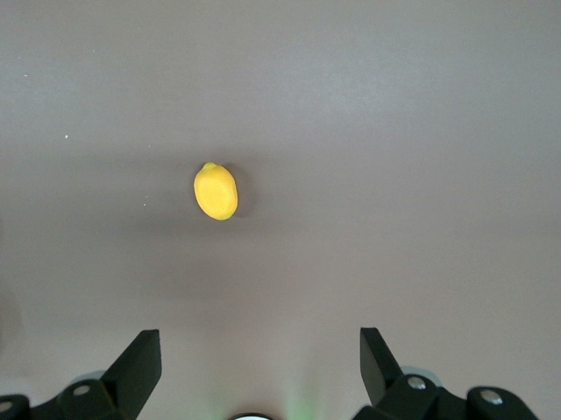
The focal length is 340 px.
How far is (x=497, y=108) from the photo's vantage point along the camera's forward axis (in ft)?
1.70

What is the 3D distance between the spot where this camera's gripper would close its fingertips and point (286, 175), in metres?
0.41

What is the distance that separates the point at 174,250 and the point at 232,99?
0.27 meters

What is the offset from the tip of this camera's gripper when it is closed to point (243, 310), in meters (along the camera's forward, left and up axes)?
(0.454, 0.061, -0.121)

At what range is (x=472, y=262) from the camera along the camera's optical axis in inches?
23.09

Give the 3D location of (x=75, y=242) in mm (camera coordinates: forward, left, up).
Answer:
(587, 361, -55)

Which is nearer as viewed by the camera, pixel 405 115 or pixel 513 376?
pixel 405 115

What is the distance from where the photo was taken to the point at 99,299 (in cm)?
61.6

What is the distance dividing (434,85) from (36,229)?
696 millimetres

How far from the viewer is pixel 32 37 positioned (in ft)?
1.64

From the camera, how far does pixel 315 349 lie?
0.64 metres

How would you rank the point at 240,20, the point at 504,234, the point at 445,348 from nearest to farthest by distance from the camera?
the point at 240,20 → the point at 504,234 → the point at 445,348

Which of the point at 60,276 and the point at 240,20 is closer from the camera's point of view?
the point at 240,20

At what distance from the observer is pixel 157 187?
1.834 feet

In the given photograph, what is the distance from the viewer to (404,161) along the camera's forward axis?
54.1cm

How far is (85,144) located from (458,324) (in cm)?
71.9

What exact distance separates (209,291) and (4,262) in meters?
0.37

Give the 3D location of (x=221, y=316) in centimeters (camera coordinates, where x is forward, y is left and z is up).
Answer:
(62.2, 11.3, -19.3)

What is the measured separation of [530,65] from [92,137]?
26.81 inches

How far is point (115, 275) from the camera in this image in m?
0.60

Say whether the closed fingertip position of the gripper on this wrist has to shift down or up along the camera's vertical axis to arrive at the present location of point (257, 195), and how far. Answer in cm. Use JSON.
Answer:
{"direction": "up", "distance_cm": 8.6}

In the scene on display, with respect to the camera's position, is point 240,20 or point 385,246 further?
point 385,246

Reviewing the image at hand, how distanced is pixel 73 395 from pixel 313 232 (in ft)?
1.61

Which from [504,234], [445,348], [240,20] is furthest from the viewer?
[445,348]

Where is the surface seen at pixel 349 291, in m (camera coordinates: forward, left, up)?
(0.605, -0.119, -0.144)

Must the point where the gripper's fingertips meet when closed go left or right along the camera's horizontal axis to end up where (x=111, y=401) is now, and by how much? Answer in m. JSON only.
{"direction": "left", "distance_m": 0.045}

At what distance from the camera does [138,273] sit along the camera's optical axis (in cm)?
60.1
